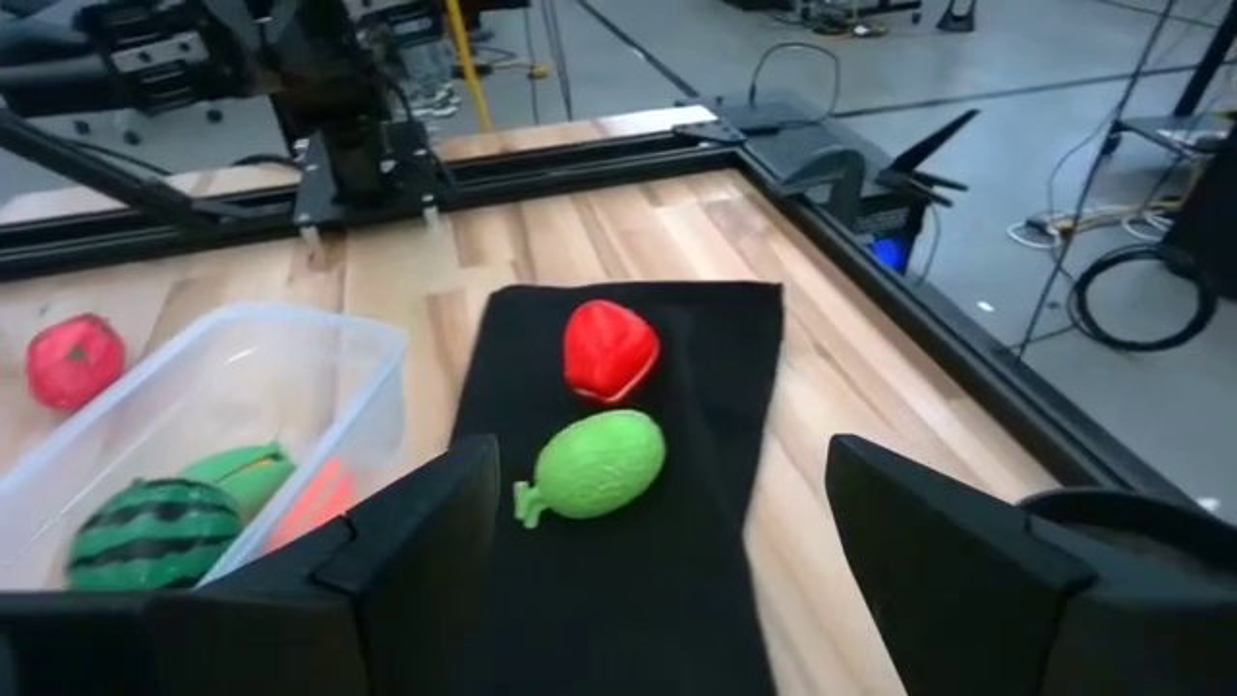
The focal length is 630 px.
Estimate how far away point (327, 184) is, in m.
0.583
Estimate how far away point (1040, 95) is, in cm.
310.6
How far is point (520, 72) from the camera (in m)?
3.380
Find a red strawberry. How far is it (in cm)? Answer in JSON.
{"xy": [611, 347], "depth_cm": 37.4}
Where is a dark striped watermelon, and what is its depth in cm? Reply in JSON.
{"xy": [161, 530], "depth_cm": 24.0}
